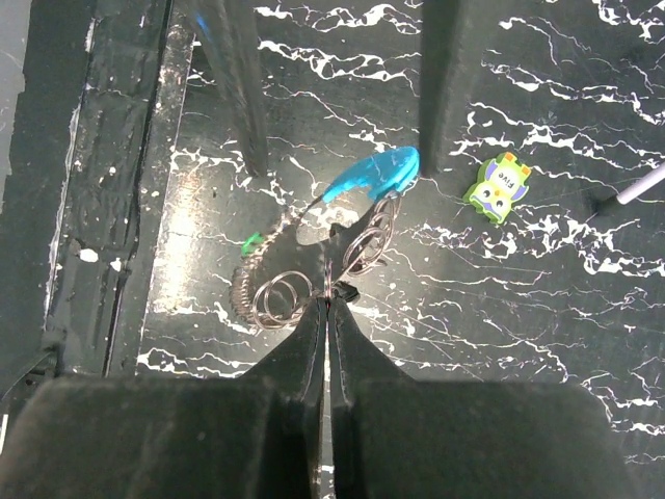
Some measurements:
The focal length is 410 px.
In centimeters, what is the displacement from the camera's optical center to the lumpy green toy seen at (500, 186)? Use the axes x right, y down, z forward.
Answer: (18.4, -7.4, 44.6)
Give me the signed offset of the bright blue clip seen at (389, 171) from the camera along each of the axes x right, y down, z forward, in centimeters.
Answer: (2.6, -3.8, 18.8)
